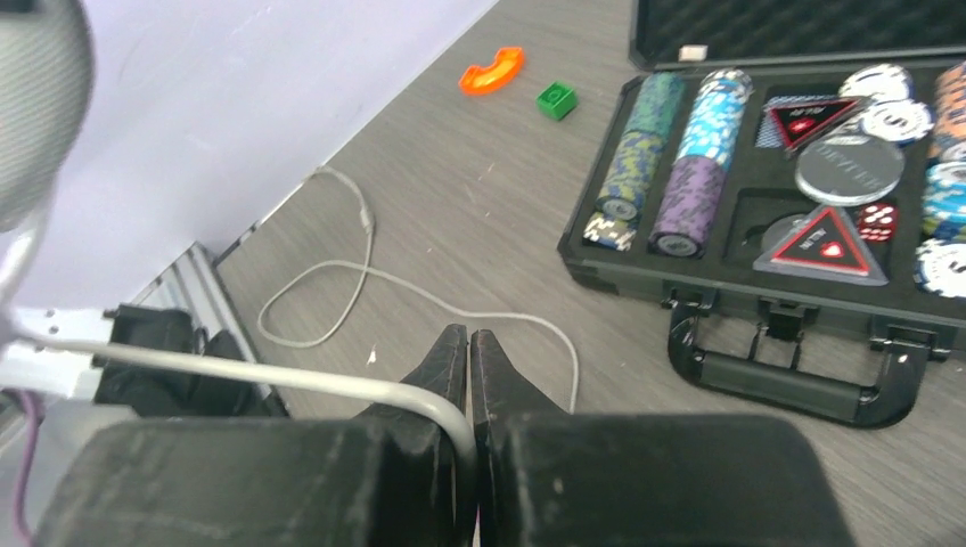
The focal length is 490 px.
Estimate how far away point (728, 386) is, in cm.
32.8
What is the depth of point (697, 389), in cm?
35.2
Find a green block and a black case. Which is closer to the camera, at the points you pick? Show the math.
Green block: pixel (558, 97), depth ≈ 53.7 cm
Black case: pixel (803, 42), depth ≈ 39.8 cm
Comparison: 39.8 < 53.7
Closer: black case
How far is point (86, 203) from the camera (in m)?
0.626
